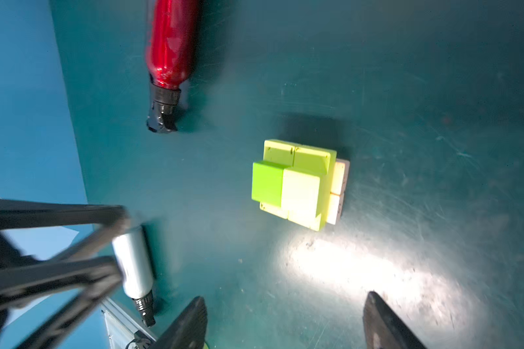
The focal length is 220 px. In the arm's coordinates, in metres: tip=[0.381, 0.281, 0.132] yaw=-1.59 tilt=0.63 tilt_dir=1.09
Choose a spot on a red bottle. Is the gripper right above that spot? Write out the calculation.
Red bottle: pixel (171, 44)
Spot straight below the gripper: (351, 218)
Offset right in the picture ≈ -0.176 m
Offset up in the picture ≈ 0.149 m
Picture right, in the arm's axes = (cos(yaw), sin(yaw)) = (cos(-1.59), sin(-1.59)) = (-0.019, -1.000)
Picture up, in the arm's axes = (-sin(yaw), cos(yaw)) = (1.000, -0.019)
Move = offset right × picture right + offset up × picture up = -0.176 × (-0.019, -1.000) + 0.149 × (1.000, -0.019) = (0.152, 0.173) m
Goal = tip + move = (0.381, 0.281) + (0.152, 0.173) = (0.533, 0.454) m
Distance to move = √(0.152² + 0.173²) = 0.230 m
Lined up (within 0.02 m)? 0.230 ≥ 0.02, so no
